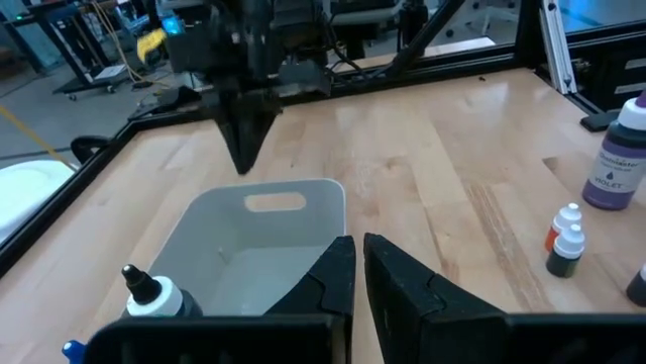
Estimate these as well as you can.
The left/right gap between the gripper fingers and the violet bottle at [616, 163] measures 9.0 inches right.
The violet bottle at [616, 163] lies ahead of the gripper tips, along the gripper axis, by 6.4 inches.
